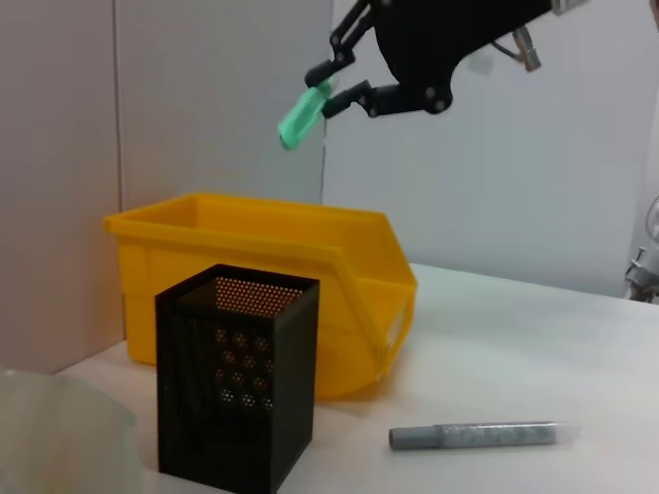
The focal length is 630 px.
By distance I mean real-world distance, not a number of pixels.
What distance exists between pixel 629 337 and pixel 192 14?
518mm

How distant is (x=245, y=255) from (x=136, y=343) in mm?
132

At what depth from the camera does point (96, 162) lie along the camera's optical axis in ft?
1.62

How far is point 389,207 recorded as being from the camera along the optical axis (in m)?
0.87

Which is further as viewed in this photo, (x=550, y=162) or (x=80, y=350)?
(x=550, y=162)

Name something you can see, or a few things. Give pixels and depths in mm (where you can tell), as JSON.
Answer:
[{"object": "glue", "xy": [474, 434], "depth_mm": 416}, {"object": "yellow trash can", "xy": [266, 257], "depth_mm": 439}, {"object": "black mesh pen holder", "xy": [236, 383]}, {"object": "green art knife", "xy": [303, 116]}]

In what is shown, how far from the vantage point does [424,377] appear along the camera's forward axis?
0.52m

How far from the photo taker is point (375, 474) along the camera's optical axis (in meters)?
0.39

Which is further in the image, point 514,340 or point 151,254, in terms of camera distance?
point 514,340

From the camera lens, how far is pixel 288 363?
1.148 feet

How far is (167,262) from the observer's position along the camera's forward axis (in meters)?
0.47

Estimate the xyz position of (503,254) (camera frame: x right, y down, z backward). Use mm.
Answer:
(239, 7, -831)

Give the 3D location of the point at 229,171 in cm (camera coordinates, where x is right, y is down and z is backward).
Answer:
(-9.9, -8.3, -66.6)

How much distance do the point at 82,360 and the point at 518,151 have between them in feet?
1.86

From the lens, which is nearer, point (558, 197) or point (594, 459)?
point (594, 459)

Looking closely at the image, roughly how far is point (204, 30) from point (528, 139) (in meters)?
0.42

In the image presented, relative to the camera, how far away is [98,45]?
47.7 cm

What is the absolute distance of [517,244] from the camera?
822 mm
